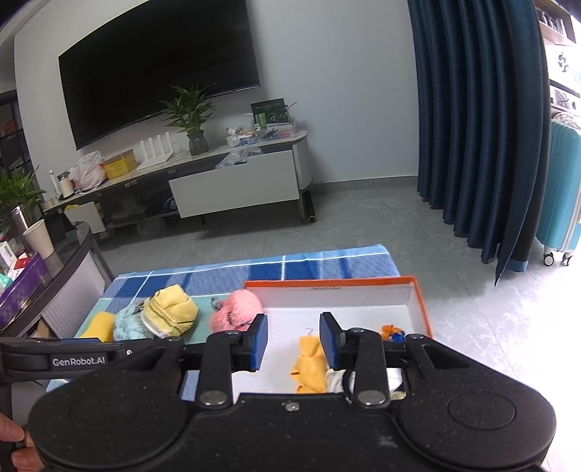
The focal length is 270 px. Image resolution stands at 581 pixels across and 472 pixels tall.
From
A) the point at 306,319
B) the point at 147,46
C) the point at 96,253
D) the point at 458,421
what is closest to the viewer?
the point at 458,421

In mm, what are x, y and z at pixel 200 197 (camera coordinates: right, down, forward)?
(-408, -257, 1149)

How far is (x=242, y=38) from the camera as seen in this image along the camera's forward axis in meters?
1.024

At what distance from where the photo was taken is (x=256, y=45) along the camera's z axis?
1.090 meters

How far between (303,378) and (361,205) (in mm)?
1276

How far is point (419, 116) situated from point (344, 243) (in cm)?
79.8

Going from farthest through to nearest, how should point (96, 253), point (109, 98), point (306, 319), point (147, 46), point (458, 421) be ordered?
1. point (109, 98)
2. point (147, 46)
3. point (96, 253)
4. point (306, 319)
5. point (458, 421)

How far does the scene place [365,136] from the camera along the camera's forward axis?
1.369m

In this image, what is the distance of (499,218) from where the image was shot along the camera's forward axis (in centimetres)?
75.6

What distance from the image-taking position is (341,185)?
5.072 ft

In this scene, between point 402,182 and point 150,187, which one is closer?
point 150,187

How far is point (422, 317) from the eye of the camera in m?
0.262

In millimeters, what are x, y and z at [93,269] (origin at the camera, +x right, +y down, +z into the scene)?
(-617, 46, 679)

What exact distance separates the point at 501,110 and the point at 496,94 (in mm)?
81

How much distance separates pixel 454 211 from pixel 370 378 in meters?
1.257

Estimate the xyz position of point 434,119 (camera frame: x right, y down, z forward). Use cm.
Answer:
(65.5, -62.4, 101.1)

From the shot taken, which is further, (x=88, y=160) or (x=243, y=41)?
(x=88, y=160)

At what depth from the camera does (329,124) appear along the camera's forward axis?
1342 millimetres

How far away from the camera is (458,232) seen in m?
1.016

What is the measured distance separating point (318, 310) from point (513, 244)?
0.733 meters

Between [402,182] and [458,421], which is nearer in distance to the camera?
[458,421]

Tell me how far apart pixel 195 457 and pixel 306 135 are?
1.297 metres

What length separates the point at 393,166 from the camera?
1460 mm
